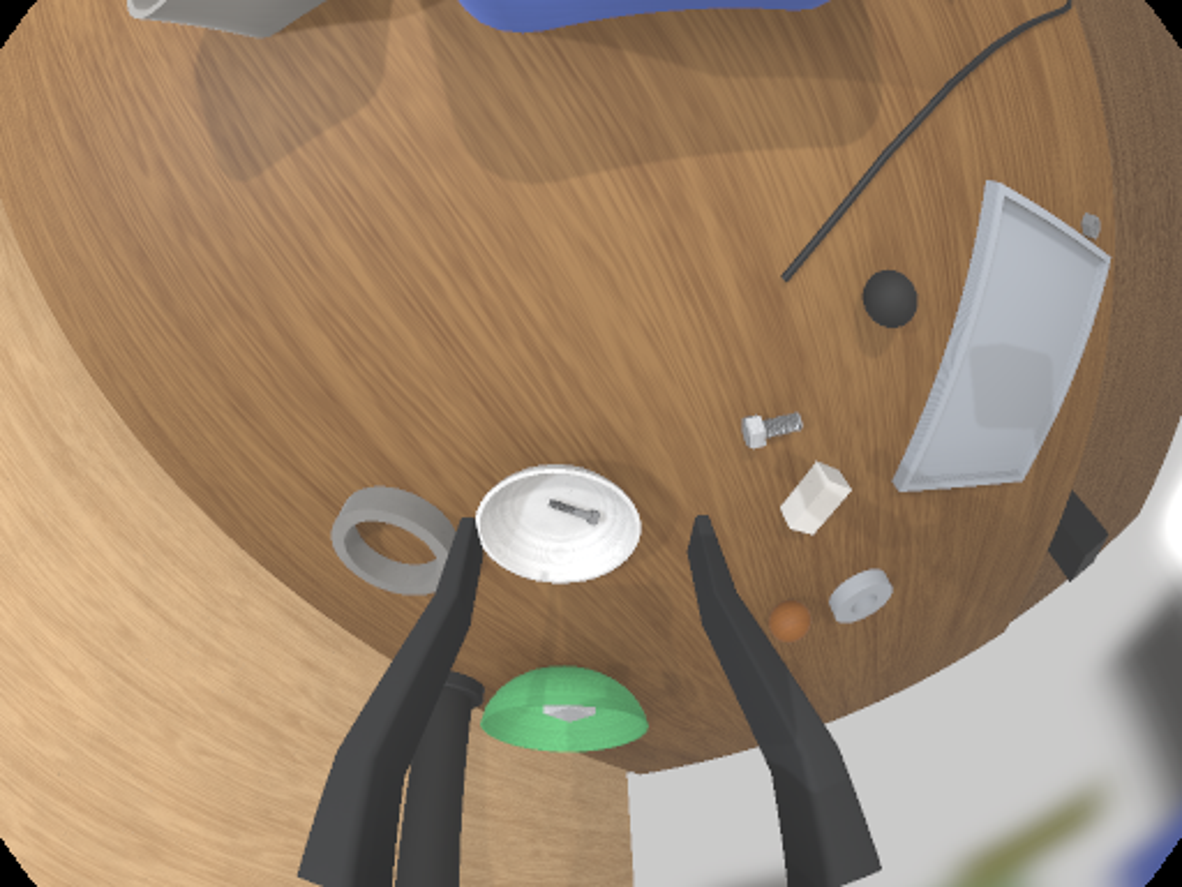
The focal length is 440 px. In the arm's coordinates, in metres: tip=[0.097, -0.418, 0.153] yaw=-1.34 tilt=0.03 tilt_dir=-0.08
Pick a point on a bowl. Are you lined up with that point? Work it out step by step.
Bowl: at (555, 532)
Spot straight below the gripper: (581, 345)
Error right in the image ≈ -0.021 m
Error up in the image ≈ -0.140 m
Image right, in the arm's axes = (cos(yaw), sin(yaw)) = (cos(-1.34), sin(-1.34)) = (0.229, -0.973)
Image up, in the arm's axes = (-sin(yaw), cos(yaw)) = (0.973, 0.229)
Move = error right × image right + error up × image up = -0.021 × (0.229, -0.973) + (-0.140) × (0.973, 0.229) = (-0.141, -0.012) m
Target = tip + move = (0.097, -0.418) + (-0.141, -0.012) = (-0.044, -0.430) m
Distance to move = √((-0.141)² + (-0.012)²) = 0.142 m
Lined up (within 0.02 m)? 0.142 ≥ 0.02, so no
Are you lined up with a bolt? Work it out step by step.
Bolt: at (575, 511)
Spot straight below the gripper: (581, 345)
Error right in the image ≈ -0.005 m
Error up in the image ≈ -0.113 m
Image right, in the arm's axes = (cos(yaw), sin(yaw)) = (cos(-1.34), sin(-1.34)) = (0.229, -0.973)
Image up, in the arm's axes = (-sin(yaw), cos(yaw)) = (0.973, 0.229)
Move = error right × image right + error up × image up = -0.005 × (0.229, -0.973) + (-0.113) × (0.973, 0.229) = (-0.111, -0.021) m
Target = tip + move = (0.097, -0.418) + (-0.111, -0.021) = (-0.014, -0.439) m
Distance to move = √((-0.111)² + (-0.021)²) = 0.113 m
Lined up (within 0.02 m)? 0.113 ≥ 0.02, so no
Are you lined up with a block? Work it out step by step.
Block: at (816, 497)
Spot straight below the gripper: (581, 345)
Error right in the image ≈ 0.161 m
Error up in the image ≈ -0.097 m
Image right, in the arm's axes = (cos(yaw), sin(yaw)) = (cos(-1.34), sin(-1.34)) = (0.229, -0.973)
Image up, in the arm's axes = (-sin(yaw), cos(yaw)) = (0.973, 0.229)
Move = error right × image right + error up × image up = 0.161 × (0.229, -0.973) + (-0.097) × (0.973, 0.229) = (-0.058, -0.179) m
Target = tip + move = (0.097, -0.418) + (-0.058, -0.179) = (0.039, -0.597) m
Distance to move = √((-0.058)² + (-0.179)²) = 0.188 m
Lined up (within 0.02 m)? 0.188 ≥ 0.02, so no
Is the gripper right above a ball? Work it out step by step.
Ball: at (889, 299)
Spot straight below the gripper: (581, 345)
Error right in the image ≈ 0.163 m
Error up in the image ≈ 0.047 m
Image right, in the arm's axes = (cos(yaw), sin(yaw)) = (cos(-1.34), sin(-1.34)) = (0.229, -0.973)
Image up, in the arm's axes = (-sin(yaw), cos(yaw)) = (0.973, 0.229)
Move = error right × image right + error up × image up = 0.163 × (0.229, -0.973) + 0.047 × (0.973, 0.229) = (0.083, -0.148) m
Target = tip + move = (0.097, -0.418) + (0.083, -0.148) = (0.180, -0.566) m
Distance to move = √(0.083² + (-0.148)²) = 0.170 m
Lined up (within 0.02 m)? 0.170 ≥ 0.02, so no
